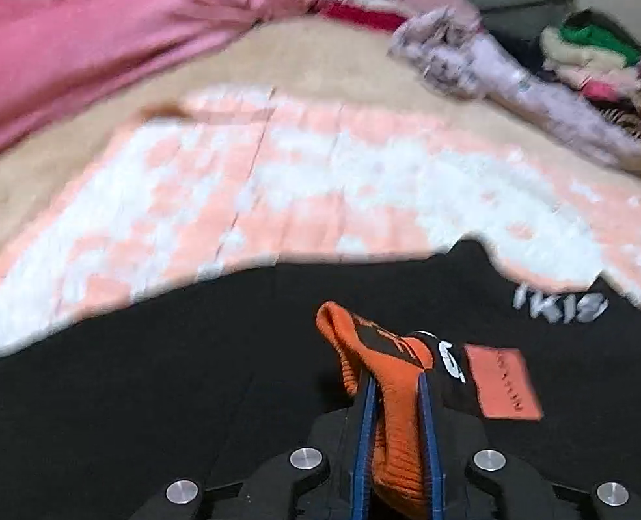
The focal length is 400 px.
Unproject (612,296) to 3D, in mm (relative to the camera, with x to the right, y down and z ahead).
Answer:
(230, 26, 257)

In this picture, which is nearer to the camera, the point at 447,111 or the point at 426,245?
the point at 426,245

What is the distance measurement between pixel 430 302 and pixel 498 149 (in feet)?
1.24

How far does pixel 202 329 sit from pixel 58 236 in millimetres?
149

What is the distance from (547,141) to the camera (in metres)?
0.64

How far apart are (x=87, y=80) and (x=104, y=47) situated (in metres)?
0.06

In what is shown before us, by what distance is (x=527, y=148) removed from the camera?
572mm

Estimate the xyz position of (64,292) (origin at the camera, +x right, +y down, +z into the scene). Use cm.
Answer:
(-15.3, 1.5, 20.1)

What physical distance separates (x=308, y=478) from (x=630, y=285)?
38.9 centimetres

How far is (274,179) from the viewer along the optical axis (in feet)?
1.08

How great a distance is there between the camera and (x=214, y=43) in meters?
0.71

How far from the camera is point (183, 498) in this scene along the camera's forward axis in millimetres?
64

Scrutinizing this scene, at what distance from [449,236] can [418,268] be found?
94 millimetres

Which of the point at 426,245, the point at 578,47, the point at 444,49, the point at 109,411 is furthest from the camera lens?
the point at 578,47

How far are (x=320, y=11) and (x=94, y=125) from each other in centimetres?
129.5

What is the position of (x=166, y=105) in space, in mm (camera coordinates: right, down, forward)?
(-173, -168, 395)

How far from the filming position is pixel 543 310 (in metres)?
0.24

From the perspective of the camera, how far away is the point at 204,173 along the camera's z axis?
32.1 centimetres

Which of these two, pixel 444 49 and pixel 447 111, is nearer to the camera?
pixel 447 111

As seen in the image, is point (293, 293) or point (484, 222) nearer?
point (293, 293)

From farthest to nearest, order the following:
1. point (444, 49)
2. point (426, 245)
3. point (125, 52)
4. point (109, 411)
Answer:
point (444, 49)
point (125, 52)
point (426, 245)
point (109, 411)

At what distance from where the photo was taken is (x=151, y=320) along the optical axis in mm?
182

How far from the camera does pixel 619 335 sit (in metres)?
0.23
